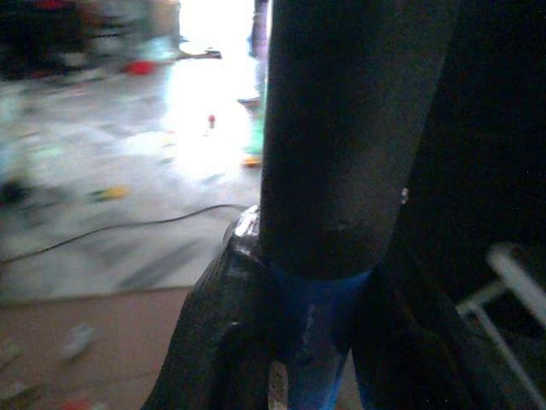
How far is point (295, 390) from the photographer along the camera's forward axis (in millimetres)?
80

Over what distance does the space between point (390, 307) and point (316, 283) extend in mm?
14

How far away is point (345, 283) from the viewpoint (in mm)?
64

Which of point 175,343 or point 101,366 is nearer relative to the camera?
point 175,343

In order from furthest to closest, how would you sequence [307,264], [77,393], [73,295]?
[73,295]
[77,393]
[307,264]

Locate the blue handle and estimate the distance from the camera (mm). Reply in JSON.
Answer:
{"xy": [306, 341], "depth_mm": 71}

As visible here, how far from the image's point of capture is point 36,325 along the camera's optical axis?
891mm

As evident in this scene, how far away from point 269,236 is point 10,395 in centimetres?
102.7

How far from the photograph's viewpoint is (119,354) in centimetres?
86.7

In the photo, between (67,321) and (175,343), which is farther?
(67,321)

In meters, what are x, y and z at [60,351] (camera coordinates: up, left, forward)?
(-0.375, 0.535, 0.854)

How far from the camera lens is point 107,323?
91.8 centimetres

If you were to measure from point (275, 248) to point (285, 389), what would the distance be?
0.109 ft

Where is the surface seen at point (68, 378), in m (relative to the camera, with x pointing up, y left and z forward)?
(-0.422, 0.493, 0.816)

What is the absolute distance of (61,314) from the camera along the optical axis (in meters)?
0.919

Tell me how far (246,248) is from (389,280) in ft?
0.091

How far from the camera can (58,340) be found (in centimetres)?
87.1

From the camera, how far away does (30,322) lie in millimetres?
893
